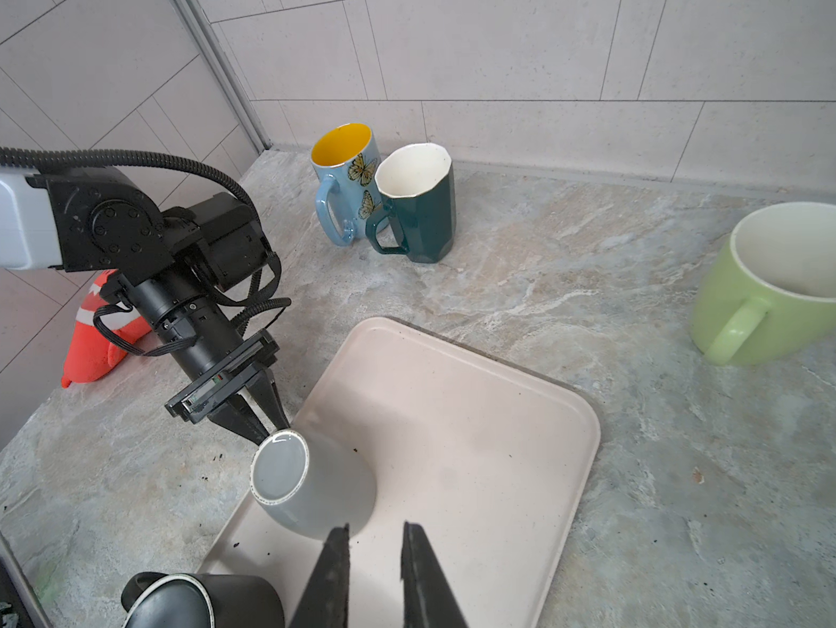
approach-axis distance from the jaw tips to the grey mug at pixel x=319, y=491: 14 centimetres.
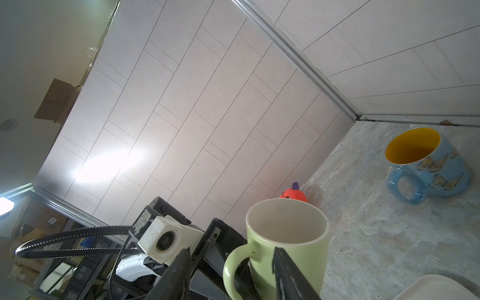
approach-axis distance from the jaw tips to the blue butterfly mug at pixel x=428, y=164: 20 centimetres.
